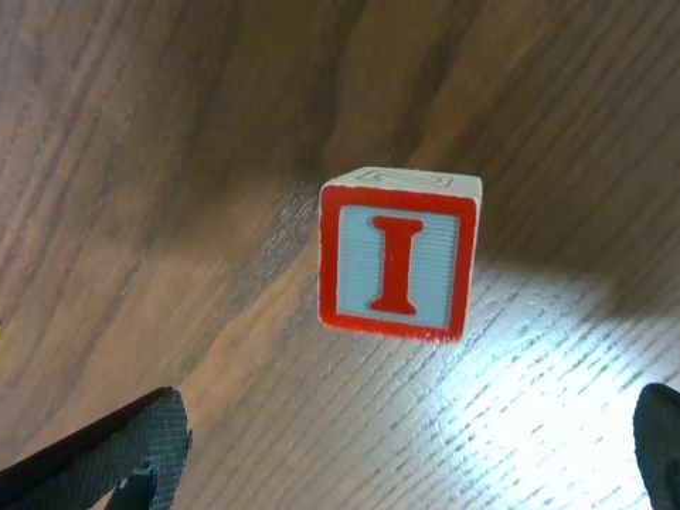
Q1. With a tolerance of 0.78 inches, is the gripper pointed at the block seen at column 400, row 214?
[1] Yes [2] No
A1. [2] No

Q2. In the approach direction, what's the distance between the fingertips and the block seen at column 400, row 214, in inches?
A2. 0.3 inches

